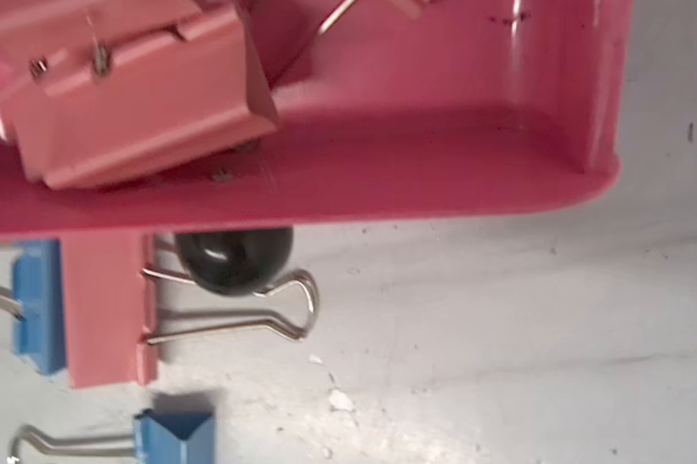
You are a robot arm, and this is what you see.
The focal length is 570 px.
> Please check if the salmon-pink binder clip @ (167, 98)'s width goes beyond 4 cm. Reply YES or NO.
NO
> Now find how far the black knob @ (235, 261) is from the salmon-pink binder clip @ (167, 98). (Unit: centimeters) Digits only.
4.1
> please estimate depth for the salmon-pink binder clip @ (167, 98)
(Unit: centimeters) Digits only.
13.1
